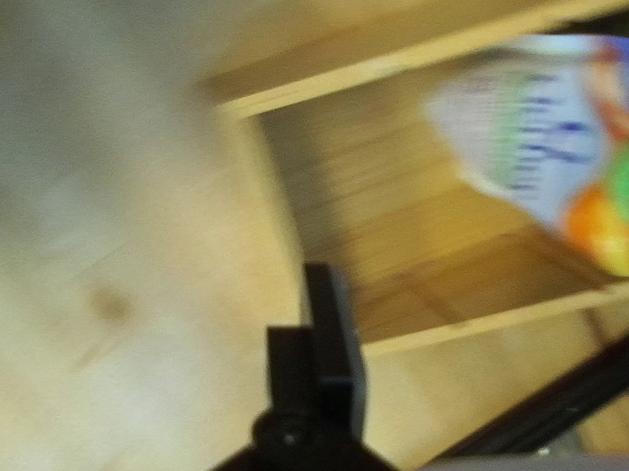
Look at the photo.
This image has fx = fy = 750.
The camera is 13 in above the table.
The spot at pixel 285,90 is 2 in above the table.
